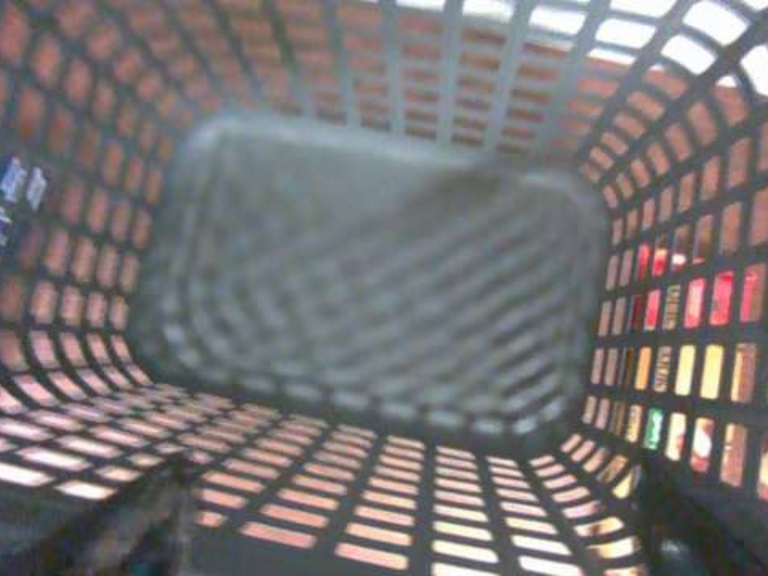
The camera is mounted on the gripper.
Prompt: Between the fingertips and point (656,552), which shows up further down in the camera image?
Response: In the camera image, point (656,552) appears further down.

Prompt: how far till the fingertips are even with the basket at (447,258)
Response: Estimated 0.318 metres.

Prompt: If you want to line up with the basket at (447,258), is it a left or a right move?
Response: I'd say right.

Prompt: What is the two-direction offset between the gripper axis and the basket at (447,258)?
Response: Shift 0.020 metres to the right and 0.082 metres down.

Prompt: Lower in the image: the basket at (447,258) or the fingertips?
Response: In the image, the fingertips appear lower than the basket at (447,258).

